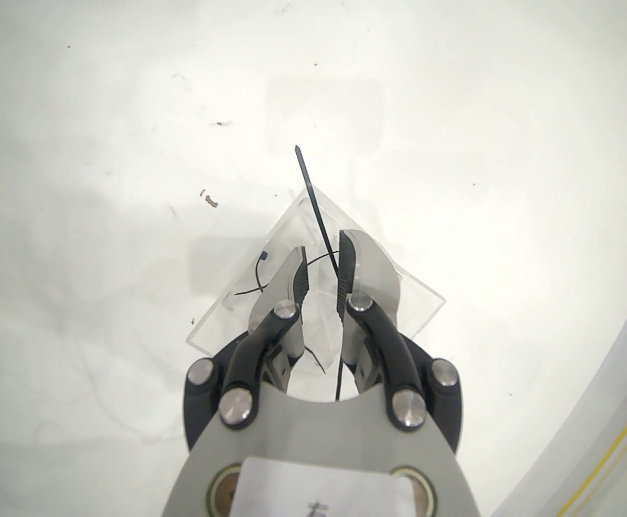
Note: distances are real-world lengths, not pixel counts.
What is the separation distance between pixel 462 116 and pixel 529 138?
55 millimetres

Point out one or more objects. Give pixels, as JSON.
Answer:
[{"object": "clear plate", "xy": [417, 299]}, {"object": "thinner black strand", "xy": [263, 255]}, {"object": "zip tie", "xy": [310, 195]}]

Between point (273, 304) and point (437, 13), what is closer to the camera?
point (273, 304)

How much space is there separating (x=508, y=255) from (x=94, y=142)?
0.881 ft

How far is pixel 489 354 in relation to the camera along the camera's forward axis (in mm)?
175

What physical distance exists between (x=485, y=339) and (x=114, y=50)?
0.298m

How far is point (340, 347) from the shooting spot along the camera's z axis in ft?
0.510

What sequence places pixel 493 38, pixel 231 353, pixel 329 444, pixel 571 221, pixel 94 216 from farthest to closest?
1. pixel 571 221
2. pixel 493 38
3. pixel 94 216
4. pixel 231 353
5. pixel 329 444

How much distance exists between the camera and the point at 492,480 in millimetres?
200

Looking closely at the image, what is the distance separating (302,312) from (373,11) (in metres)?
0.182

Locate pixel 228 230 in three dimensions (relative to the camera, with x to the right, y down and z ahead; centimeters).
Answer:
(-5.3, -0.8, 13.3)

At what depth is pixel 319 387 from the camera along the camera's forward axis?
0.158m

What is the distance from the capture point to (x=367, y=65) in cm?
13.1

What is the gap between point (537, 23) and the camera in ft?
0.468

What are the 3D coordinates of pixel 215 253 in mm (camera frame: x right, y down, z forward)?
(-61, 5, 134)

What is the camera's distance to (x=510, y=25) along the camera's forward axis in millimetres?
140

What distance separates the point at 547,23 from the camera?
14.4cm

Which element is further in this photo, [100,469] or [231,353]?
[100,469]
